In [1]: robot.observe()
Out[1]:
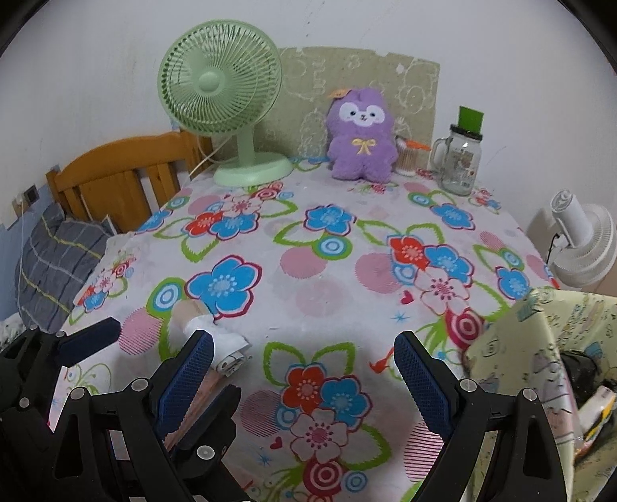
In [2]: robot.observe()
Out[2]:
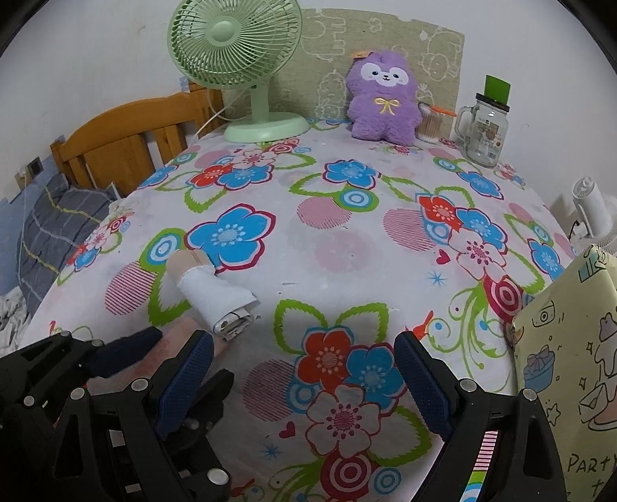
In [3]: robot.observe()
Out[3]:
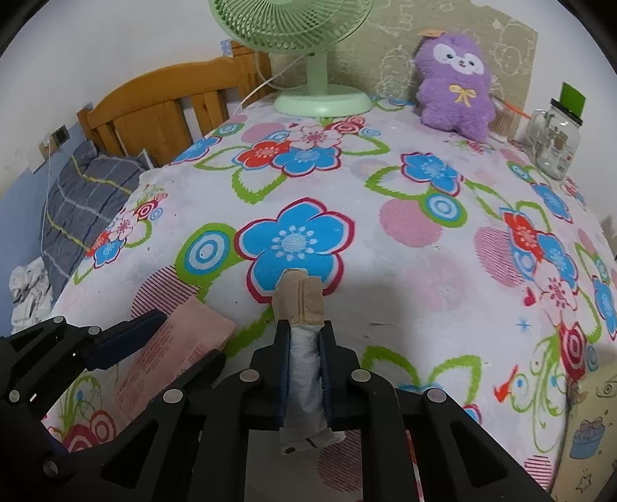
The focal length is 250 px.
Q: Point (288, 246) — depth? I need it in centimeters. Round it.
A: about 18 cm
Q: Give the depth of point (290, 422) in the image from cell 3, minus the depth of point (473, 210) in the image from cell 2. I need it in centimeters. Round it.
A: -16 cm
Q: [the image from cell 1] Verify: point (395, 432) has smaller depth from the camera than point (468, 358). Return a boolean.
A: true
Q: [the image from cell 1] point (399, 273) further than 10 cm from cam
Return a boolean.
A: true
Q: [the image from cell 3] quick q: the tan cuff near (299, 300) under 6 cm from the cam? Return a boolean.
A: false
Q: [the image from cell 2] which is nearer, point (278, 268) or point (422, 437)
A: point (422, 437)
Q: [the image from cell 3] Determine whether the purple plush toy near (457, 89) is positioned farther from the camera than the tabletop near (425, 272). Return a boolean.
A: true
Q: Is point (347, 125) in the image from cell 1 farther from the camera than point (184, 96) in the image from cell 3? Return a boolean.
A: false
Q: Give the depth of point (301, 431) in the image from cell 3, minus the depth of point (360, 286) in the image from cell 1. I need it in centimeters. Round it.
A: -16 cm
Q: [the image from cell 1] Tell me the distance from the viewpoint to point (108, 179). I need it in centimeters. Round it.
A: about 63 cm
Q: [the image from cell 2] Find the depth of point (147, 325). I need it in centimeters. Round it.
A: about 15 cm
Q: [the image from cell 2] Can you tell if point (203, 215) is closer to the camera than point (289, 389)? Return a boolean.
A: false
